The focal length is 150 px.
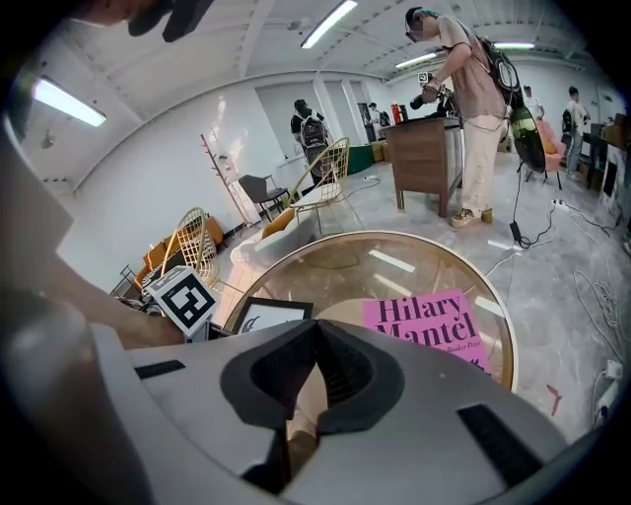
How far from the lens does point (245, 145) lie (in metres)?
2.468

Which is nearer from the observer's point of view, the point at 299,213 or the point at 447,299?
the point at 447,299

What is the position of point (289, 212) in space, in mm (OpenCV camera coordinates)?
(-239, -333, 1342)

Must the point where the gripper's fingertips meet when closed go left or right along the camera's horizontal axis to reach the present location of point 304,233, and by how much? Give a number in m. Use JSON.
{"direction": "left", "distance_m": 0.085}

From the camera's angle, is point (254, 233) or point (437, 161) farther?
point (254, 233)

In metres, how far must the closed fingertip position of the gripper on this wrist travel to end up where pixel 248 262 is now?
1.121

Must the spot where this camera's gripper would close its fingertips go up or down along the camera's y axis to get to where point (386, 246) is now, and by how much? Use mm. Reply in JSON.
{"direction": "up", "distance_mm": 62}

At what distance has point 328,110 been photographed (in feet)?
10.046

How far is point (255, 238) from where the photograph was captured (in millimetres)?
2137

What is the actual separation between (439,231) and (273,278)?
1176 mm

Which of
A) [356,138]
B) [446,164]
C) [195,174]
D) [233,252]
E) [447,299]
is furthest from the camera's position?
[356,138]

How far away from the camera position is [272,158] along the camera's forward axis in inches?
110.37

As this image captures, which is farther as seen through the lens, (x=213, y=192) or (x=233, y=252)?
(x=213, y=192)

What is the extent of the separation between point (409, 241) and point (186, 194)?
3438 mm

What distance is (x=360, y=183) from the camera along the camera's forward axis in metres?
2.455

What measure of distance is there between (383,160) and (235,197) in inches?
147.01

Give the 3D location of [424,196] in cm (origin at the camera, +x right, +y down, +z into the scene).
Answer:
(119.3, -57.4, 139.8)

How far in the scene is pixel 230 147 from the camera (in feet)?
7.707

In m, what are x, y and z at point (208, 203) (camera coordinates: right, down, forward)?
(-2.087, -0.886, 2.521)

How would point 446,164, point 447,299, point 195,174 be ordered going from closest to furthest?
point 447,299 < point 446,164 < point 195,174

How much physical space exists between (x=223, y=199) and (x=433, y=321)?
3350 mm

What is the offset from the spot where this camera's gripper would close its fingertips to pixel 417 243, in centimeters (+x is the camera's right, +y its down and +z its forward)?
(27.1, -6.8, 24.2)

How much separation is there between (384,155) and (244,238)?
12.770 feet

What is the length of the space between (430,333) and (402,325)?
0.125ft

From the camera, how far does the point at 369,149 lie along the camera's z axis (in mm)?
3258

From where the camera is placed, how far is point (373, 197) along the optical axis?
1.806 metres

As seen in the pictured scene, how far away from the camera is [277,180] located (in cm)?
300.9
